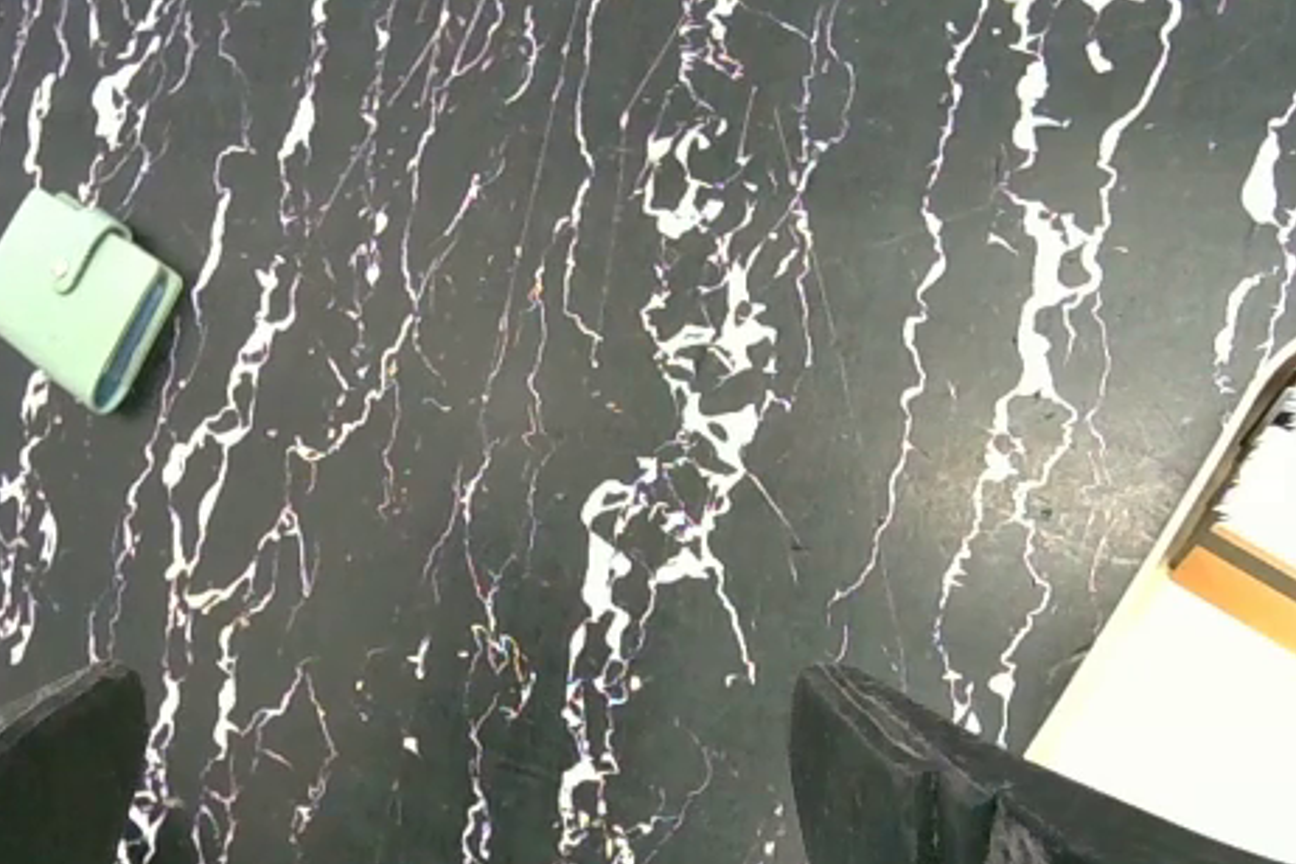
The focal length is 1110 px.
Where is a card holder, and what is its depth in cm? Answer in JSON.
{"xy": [79, 295], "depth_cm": 52.0}
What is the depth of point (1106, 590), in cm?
33.2
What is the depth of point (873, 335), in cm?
37.0
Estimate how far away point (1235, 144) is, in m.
0.326
